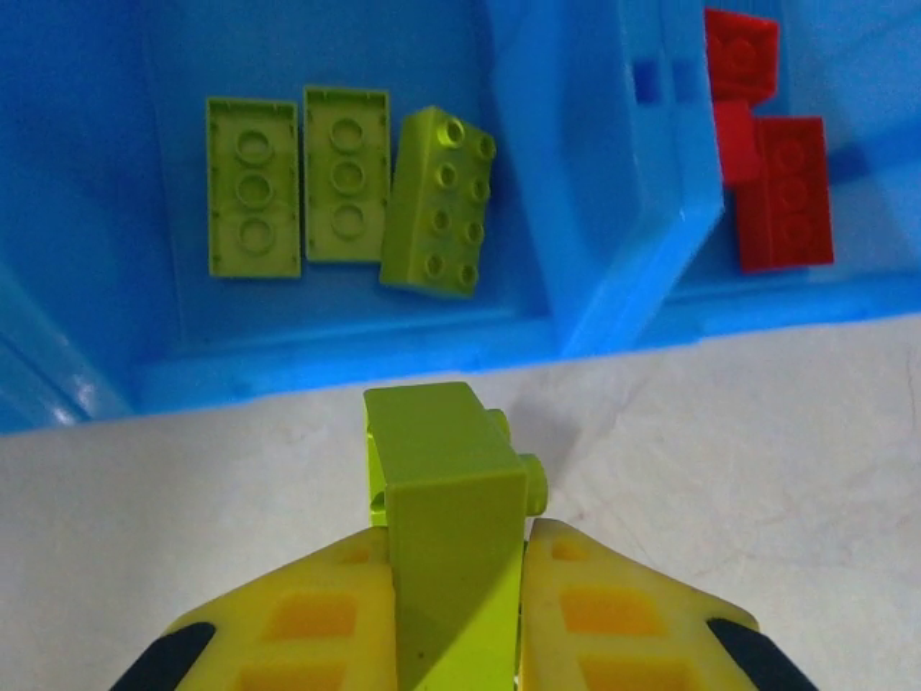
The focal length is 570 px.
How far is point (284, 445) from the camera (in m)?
0.221
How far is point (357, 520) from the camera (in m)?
0.227
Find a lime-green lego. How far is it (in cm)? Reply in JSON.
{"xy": [253, 186], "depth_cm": 20.6}
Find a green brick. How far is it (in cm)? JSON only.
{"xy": [347, 121], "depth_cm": 21.2}
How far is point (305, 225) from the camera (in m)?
0.205
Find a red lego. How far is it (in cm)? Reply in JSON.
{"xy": [785, 208], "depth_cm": 23.9}
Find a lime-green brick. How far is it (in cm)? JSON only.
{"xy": [455, 493], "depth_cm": 7.5}
